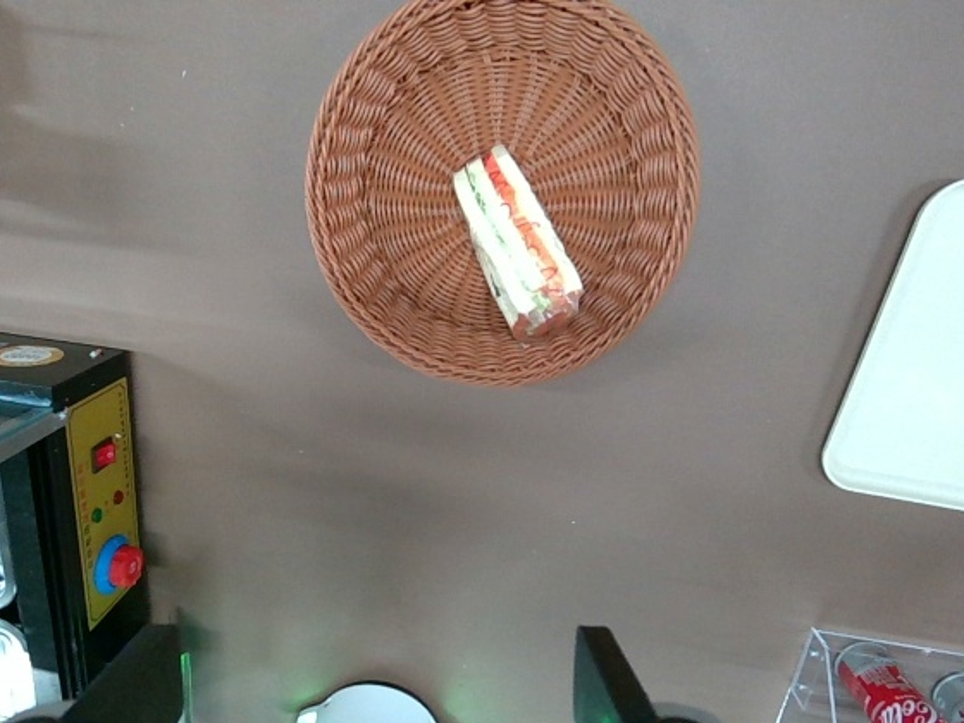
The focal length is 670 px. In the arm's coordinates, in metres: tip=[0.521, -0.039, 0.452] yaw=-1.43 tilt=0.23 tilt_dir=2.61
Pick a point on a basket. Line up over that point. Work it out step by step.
Basket: at (396, 259)
Going straight down, the gripper lands at: (488, 311)
Gap right in the picture ≈ -0.080 m
Gap up in the picture ≈ 0.044 m
Picture right, in the arm's axes = (cos(yaw), sin(yaw)) = (cos(-1.43), sin(-1.43)) = (0.140, -0.990)
Picture up, in the arm's axes = (-sin(yaw), cos(yaw)) = (0.990, 0.140)
Move = gap right × picture right + gap up × picture up = -0.080 × (0.140, -0.990) + 0.044 × (0.990, 0.140) = (0.032, 0.085) m
Goal = tip + move = (0.521, -0.039) + (0.032, 0.085) = (0.553, 0.046) m
Length of the move = √(0.032² + 0.085²) = 0.091 m
Lined up to begin with (within 0.02 m)? 0.091 ≥ 0.02, so no
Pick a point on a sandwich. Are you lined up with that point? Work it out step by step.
Sandwich: at (519, 241)
Going straight down, the gripper lands at: (488, 311)
Gap right in the picture ≈ 0.024 m
Gap up in the picture ≈ 0.064 m
Picture right, in the arm's axes = (cos(yaw), sin(yaw)) = (cos(-1.43), sin(-1.43)) = (0.140, -0.990)
Picture up, in the arm's axes = (-sin(yaw), cos(yaw)) = (0.990, 0.140)
Move = gap right × picture right + gap up × picture up = 0.024 × (0.140, -0.990) + 0.064 × (0.990, 0.140) = (0.067, -0.015) m
Goal = tip + move = (0.521, -0.039) + (0.067, -0.015) = (0.588, -0.054) m
Length of the move = √(0.067² + (-0.015)²) = 0.069 m
Lined up (within 0.02 m)? 0.069 ≥ 0.02, so no
